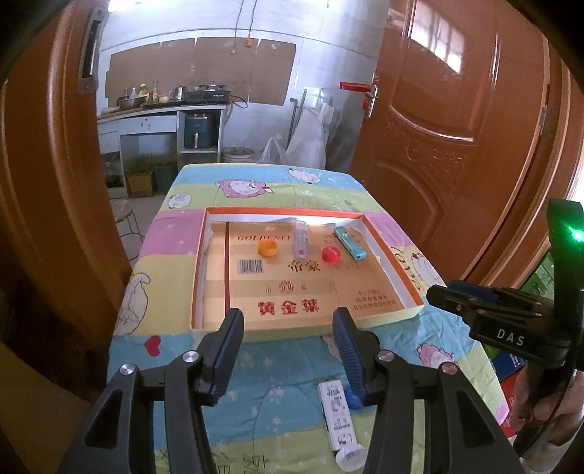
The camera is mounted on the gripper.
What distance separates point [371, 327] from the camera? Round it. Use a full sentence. The distance from the camera to point [371, 327] comes out to 10 inches.
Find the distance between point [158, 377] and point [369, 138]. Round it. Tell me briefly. Between point [158, 377] and point [369, 138], the distance is 45 inches.
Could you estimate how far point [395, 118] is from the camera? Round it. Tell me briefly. Point [395, 118] lies at roughly 29 inches from the camera.
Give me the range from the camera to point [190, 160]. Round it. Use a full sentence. Relative to the camera, point [190, 160] sits at a depth of 60 inches.
